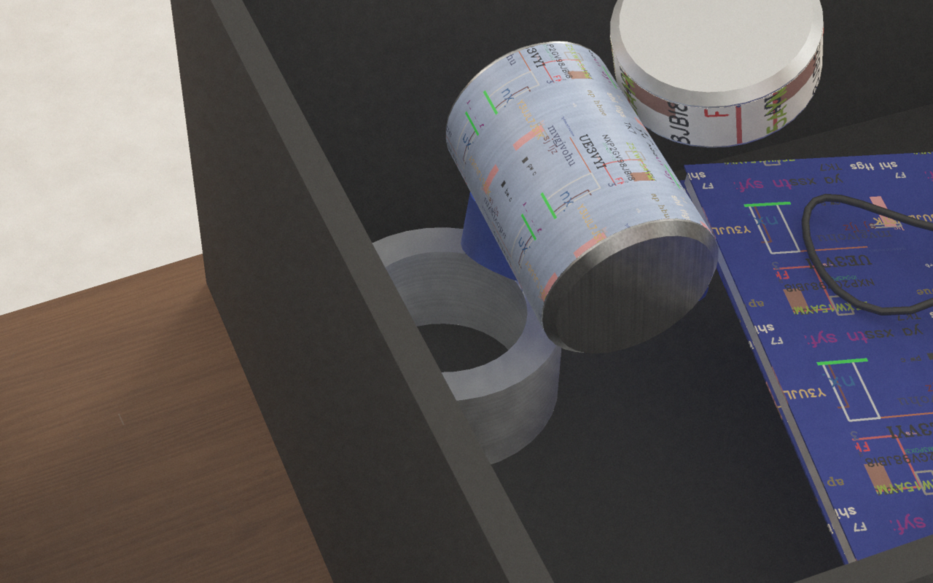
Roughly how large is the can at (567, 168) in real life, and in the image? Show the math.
True size ≈ 12.6 cm
Edge pixels: (507, 54), (656, 335)
Apparent size = √((656 − 507)² + (335 − 54)²) = 318 px
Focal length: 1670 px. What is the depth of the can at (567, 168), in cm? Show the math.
Depth = focal length × true size ÷ apparent size = 1670 × 12.6 ÷ 318 = 66.2 cm
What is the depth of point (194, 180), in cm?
78.0
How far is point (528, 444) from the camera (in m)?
0.758
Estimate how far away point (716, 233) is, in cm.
73.1
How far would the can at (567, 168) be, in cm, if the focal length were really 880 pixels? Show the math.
Depth = focal length × true size ÷ apparent size = 880 × 12.6 ÷ 318 = 34.9 cm
